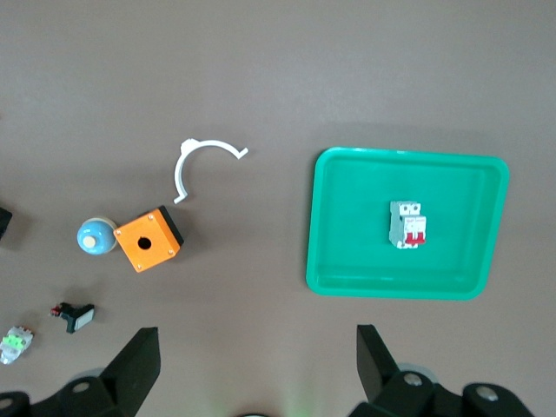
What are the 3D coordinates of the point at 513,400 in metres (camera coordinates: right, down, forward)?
(0.065, 0.053, 0.093)

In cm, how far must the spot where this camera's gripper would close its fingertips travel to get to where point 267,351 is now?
54.3

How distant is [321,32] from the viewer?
0.525m

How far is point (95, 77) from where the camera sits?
52.9 cm

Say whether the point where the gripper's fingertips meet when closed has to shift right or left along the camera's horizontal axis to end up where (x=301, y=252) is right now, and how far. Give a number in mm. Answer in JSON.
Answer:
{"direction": "right", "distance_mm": 49}

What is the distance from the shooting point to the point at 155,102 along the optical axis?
541 mm

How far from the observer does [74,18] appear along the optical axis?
1.669 ft

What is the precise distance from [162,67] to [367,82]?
0.331 m

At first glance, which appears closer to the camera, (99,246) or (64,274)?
(99,246)

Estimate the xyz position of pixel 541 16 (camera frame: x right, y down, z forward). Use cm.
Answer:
(41.4, -30.5, 52.9)

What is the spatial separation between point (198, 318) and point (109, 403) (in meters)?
0.577

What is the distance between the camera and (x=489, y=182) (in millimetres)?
580

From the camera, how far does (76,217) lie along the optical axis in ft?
1.912

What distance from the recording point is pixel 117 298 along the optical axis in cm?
62.2

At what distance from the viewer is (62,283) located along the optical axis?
611 millimetres

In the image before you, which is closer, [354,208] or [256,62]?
[256,62]

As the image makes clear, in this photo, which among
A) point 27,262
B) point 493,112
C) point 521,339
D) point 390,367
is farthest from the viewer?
point 521,339

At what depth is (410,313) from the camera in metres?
0.649

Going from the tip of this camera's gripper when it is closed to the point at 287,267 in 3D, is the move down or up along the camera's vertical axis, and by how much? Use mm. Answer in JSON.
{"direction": "down", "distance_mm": 45}

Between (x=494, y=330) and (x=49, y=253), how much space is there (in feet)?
2.824

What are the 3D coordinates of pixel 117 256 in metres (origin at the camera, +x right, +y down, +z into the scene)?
(-0.292, 0.084, 0.602)

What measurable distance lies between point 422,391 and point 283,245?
20.13 inches

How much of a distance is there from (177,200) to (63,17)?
1.061 ft

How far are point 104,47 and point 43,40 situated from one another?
9.3 cm

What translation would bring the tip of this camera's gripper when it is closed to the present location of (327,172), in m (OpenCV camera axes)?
(0.091, -0.124, 0.414)

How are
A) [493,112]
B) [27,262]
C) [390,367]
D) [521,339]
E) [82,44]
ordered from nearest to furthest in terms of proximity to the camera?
1. [390,367]
2. [82,44]
3. [493,112]
4. [27,262]
5. [521,339]

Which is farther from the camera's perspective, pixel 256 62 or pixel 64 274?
pixel 64 274
